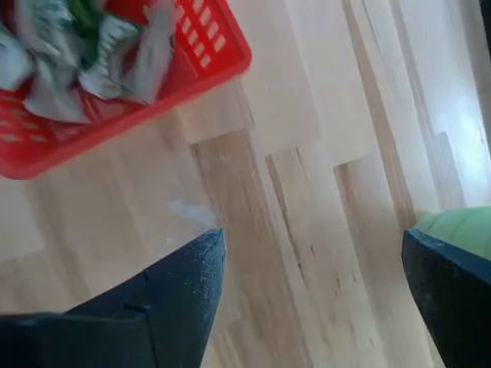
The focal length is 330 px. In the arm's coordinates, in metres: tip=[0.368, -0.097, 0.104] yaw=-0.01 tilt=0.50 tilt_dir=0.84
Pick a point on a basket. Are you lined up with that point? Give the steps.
Basket: at (15, 153)
Where the gripper would land: (242, 214)
Gap right in the picture ≈ -0.105 m
Gap up in the picture ≈ 0.031 m
Picture right, in the arm's axes = (cos(yaw), sin(yaw)) = (cos(-0.01), sin(-0.01)) = (1.000, -0.010)
Picture up, in the arm's axes = (-sin(yaw), cos(yaw)) = (0.010, 1.000)
Move = gap right · picture right + gap up · picture up = -0.105 · (1.000, -0.010) + 0.031 · (0.010, 1.000) = (-0.105, 0.032) m
Goal = tip + move = (0.368, -0.097) + (-0.105, 0.032) = (0.263, -0.065) m
Distance to move = √((-0.105)² + 0.032²) = 0.110 m
Lined up (within 0.02 m)? 0.110 ≥ 0.02, so no
